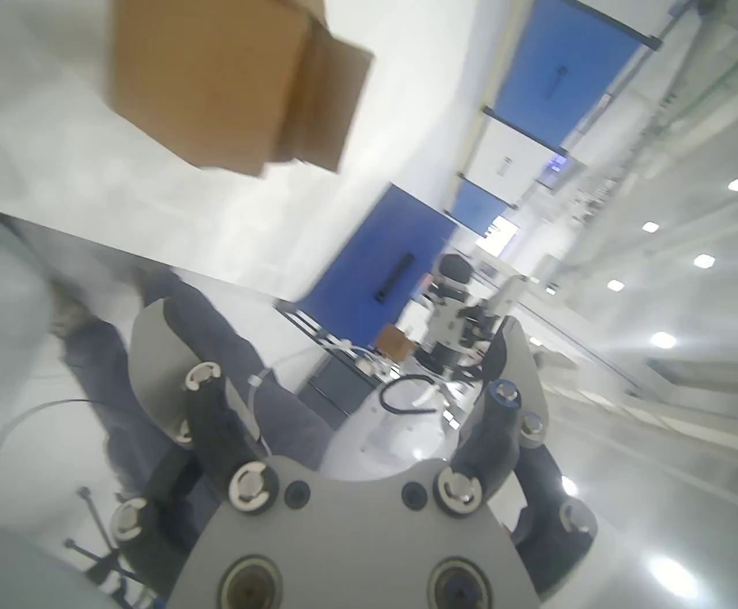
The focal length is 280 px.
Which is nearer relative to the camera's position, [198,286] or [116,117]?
[116,117]

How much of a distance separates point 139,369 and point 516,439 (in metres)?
0.115

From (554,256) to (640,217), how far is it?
152.5cm

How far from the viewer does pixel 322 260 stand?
0.575 metres

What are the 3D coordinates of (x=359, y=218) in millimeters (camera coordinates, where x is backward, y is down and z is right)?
(-604, -186, 3)

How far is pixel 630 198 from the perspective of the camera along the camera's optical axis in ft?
15.060

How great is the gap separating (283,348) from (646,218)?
6106mm

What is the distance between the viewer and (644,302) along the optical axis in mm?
4481

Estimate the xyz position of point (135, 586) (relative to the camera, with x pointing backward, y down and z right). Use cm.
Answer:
(-135.4, 157.3, -124.6)

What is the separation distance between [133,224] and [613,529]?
624.4 centimetres

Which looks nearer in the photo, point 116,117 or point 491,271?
point 116,117

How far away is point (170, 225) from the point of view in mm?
236

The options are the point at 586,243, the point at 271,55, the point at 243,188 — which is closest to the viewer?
the point at 271,55

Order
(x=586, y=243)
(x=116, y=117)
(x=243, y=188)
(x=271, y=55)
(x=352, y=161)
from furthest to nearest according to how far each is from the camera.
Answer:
(x=586, y=243)
(x=352, y=161)
(x=243, y=188)
(x=116, y=117)
(x=271, y=55)

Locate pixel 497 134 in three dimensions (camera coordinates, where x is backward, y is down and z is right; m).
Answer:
(-3.326, -2.105, 1.719)

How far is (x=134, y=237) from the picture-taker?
21.5 cm

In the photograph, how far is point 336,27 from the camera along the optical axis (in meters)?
0.247

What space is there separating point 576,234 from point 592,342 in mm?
2287

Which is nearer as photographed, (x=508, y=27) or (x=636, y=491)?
(x=508, y=27)

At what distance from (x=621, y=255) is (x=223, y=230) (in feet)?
21.531

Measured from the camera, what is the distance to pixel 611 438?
4.558m

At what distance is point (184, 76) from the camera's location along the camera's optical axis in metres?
0.130

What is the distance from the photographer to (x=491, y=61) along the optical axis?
2.550m
